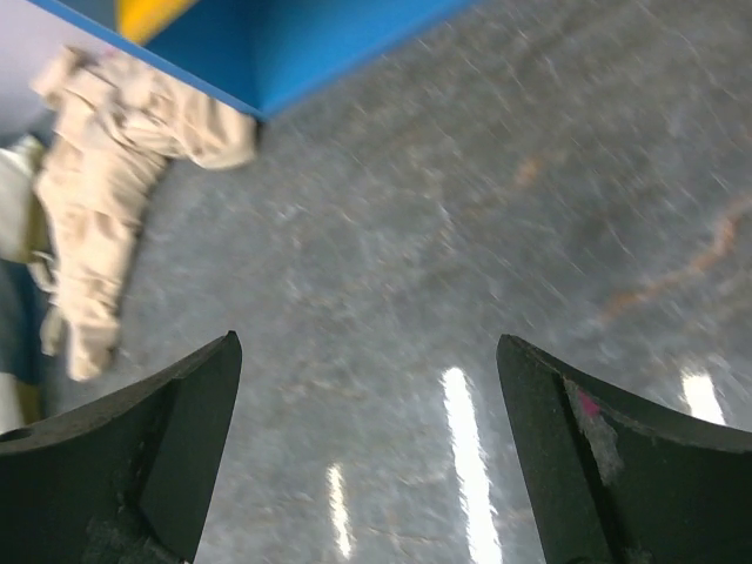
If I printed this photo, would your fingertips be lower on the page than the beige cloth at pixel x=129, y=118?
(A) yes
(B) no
(A)
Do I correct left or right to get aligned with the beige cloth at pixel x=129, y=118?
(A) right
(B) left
(B)
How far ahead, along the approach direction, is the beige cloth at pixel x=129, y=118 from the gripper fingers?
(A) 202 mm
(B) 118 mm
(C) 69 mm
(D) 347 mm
(D)
